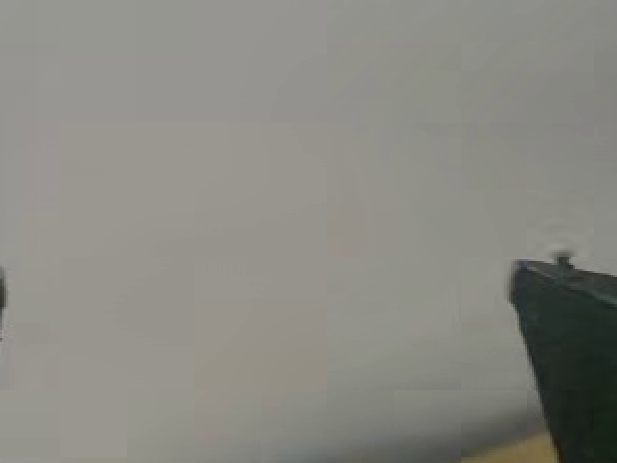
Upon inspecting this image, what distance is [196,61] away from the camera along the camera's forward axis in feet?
0.904

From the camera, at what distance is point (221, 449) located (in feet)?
1.299

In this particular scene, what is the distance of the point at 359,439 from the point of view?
0.413 m

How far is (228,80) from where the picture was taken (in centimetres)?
28.5

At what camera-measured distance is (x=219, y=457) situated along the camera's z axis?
39.4 centimetres
